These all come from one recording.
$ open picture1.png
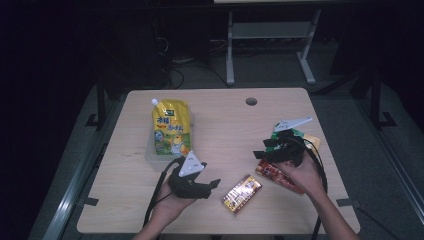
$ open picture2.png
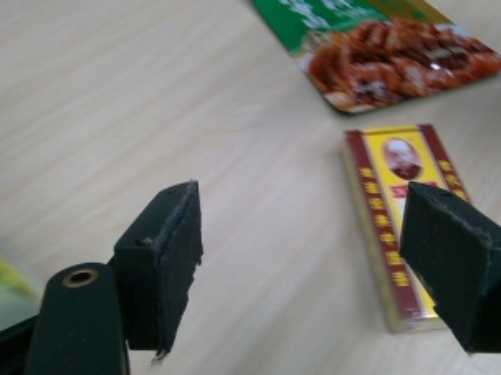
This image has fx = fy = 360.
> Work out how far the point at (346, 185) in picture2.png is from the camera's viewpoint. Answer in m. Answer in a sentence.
Its depth is about 0.230 metres.
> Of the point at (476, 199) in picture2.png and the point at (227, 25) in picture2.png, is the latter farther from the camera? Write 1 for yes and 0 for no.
1
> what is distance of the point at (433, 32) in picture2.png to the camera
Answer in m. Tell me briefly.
0.312 metres from the camera.
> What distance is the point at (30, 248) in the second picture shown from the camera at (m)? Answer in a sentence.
It's roughly 0.219 metres from the lens.
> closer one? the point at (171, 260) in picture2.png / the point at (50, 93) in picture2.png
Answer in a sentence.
The closer one is the point at (171, 260) in picture2.png.
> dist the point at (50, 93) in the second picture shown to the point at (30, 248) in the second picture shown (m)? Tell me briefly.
Somewhere around 0.142 metres.
